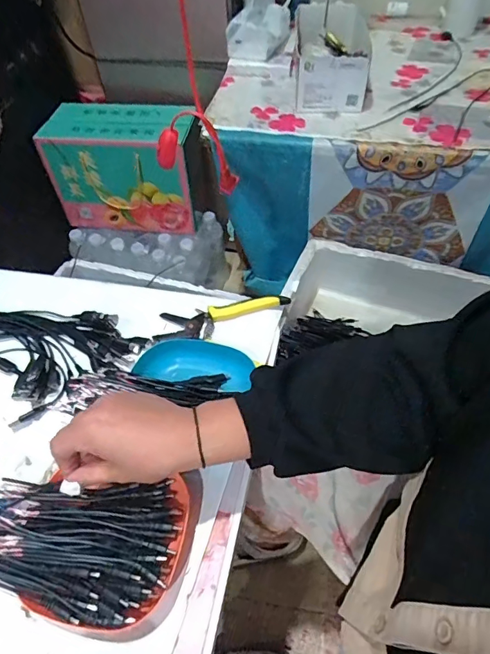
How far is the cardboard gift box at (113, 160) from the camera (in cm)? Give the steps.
Edge pixels: (37, 153), (185, 153)
Physical size ≈ 34.9 cm
Size in the image = 185 − 37 = 148 px
Focal length ≈ 450 px
Depth = focal length × physical size / size in the image = 450 × 34.9 / 148 = 106.1 cm
